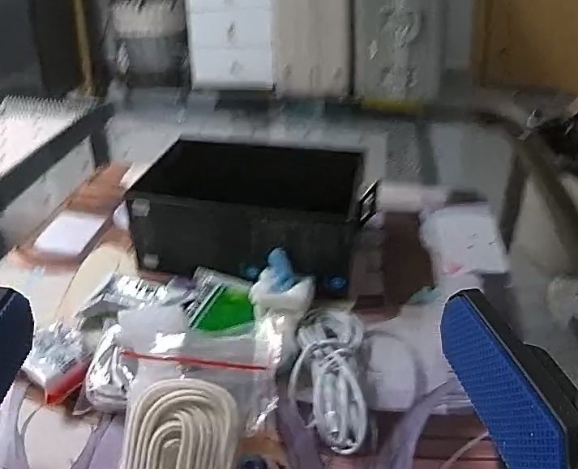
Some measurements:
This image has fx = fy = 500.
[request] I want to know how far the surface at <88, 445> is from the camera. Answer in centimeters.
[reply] approx. 26.0 cm
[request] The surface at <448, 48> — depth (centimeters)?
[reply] approx. 210.3 cm
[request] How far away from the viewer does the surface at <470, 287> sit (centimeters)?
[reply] approx. 38.2 cm
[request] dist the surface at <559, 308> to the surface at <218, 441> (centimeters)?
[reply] approx. 27.9 cm
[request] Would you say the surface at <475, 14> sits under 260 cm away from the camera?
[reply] yes
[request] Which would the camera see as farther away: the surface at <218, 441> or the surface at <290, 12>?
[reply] the surface at <290, 12>
